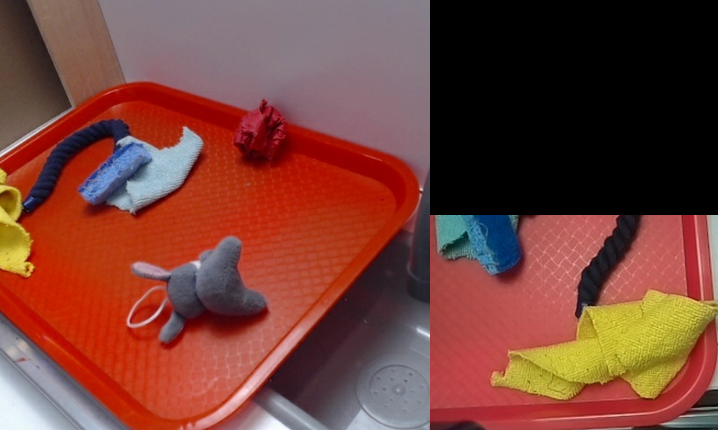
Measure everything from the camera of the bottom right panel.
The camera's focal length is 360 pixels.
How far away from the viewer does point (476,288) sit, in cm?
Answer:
33.3 cm
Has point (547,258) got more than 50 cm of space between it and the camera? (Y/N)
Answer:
N
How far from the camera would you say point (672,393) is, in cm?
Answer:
29.3 cm
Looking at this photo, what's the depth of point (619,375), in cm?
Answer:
29.6 cm
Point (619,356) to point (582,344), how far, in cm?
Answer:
3.3 cm
